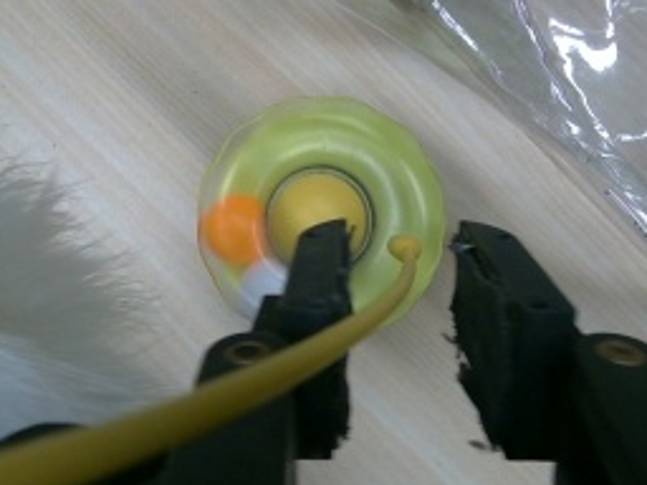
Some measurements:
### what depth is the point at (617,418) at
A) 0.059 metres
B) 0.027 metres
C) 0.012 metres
A)

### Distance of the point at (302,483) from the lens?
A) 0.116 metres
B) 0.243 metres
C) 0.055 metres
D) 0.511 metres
B)

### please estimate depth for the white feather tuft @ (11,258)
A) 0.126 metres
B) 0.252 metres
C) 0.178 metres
B)

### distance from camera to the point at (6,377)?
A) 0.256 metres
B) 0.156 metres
A)

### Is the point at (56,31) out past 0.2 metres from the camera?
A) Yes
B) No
A)

